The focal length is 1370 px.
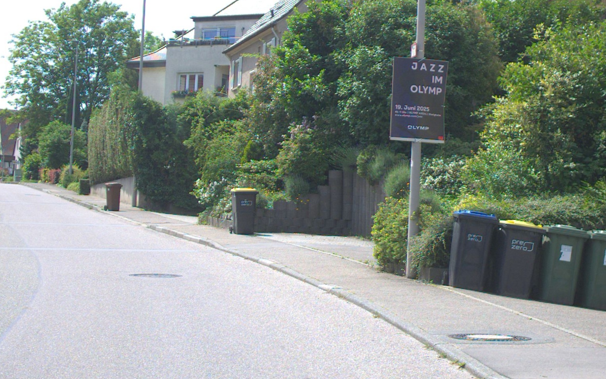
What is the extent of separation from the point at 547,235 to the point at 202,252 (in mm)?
10640

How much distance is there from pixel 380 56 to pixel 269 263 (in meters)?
9.72

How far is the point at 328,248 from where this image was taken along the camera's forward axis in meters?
28.0

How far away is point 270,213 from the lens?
3337cm

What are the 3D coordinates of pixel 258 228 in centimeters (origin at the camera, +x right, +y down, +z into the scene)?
(-104, 90, 3204)

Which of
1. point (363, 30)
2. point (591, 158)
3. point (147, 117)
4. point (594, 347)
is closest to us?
point (594, 347)

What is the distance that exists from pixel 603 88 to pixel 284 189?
14661 mm

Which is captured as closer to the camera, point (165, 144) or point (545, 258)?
point (545, 258)

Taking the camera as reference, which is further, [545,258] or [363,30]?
[363,30]

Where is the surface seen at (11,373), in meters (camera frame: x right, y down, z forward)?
(-2.34, 1.47, 11.02)

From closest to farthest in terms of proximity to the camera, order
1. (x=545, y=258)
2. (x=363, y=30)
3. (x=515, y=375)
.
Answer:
(x=515, y=375) < (x=545, y=258) < (x=363, y=30)

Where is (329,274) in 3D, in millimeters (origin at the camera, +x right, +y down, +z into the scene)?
(419, 1336, 21697)

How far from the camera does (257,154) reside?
36152mm

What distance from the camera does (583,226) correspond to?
63.3 ft

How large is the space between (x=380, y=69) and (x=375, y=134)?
1.63m

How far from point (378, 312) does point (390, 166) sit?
15.7 meters

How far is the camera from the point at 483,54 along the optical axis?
108 ft

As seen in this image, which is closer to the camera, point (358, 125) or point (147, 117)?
point (358, 125)

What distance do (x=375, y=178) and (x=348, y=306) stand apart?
15.3m

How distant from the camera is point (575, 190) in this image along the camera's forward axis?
20.5m

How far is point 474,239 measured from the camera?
734 inches

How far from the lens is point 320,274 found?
21709 millimetres

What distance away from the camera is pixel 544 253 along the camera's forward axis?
18743 mm
